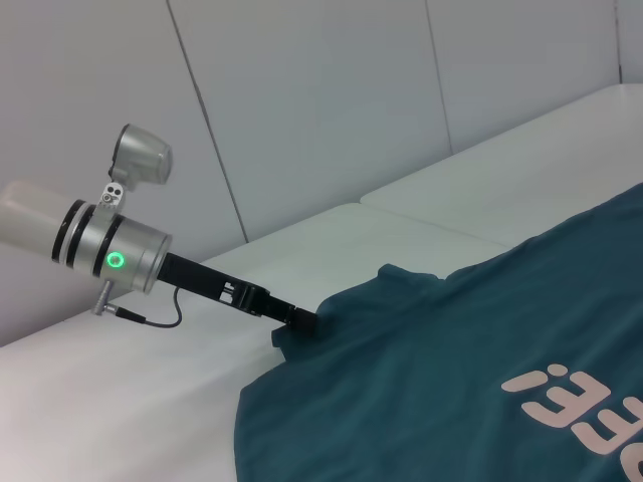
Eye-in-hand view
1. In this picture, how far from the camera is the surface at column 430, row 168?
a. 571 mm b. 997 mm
b
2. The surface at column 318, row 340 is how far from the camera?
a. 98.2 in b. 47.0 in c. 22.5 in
c
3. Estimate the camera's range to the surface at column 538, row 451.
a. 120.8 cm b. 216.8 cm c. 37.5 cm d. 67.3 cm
c
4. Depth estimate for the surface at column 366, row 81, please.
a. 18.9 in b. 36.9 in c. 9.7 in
b
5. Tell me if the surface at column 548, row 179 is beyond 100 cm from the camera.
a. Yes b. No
b
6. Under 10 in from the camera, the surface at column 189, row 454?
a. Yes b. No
b
